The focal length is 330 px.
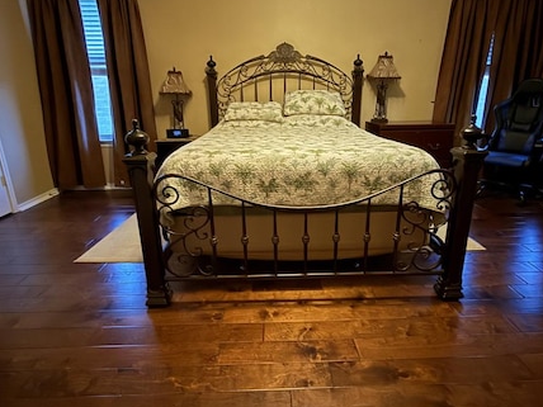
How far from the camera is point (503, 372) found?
1.36 metres

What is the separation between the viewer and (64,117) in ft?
12.5

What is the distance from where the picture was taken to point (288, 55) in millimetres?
3734

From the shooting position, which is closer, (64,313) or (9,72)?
(64,313)

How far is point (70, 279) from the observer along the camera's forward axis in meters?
2.15

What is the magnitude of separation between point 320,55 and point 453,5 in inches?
60.6

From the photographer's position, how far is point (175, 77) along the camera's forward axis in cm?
368

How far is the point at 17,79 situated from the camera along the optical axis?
11.5 feet

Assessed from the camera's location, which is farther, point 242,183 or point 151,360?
point 242,183

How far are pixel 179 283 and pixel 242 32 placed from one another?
2.94 m

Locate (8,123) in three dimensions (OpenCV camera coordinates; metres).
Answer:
(-2.60, -0.80, 3.40)

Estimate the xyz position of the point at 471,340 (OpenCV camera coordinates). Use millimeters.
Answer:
(932, 633, 1538)

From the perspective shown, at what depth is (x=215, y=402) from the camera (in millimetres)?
1282

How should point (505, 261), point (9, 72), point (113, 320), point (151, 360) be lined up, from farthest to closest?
point (9, 72) > point (505, 261) > point (113, 320) > point (151, 360)

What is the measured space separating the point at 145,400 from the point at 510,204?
362cm

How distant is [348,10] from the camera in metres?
3.64

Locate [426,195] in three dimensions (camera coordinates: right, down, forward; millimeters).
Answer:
(895, -47, 1874)

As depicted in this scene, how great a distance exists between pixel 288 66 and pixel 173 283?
9.25 feet

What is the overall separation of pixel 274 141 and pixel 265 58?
6.42ft

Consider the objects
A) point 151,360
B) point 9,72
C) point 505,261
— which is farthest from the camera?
point 9,72

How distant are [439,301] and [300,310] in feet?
2.54

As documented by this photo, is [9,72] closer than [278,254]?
No

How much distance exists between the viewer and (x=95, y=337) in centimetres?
164
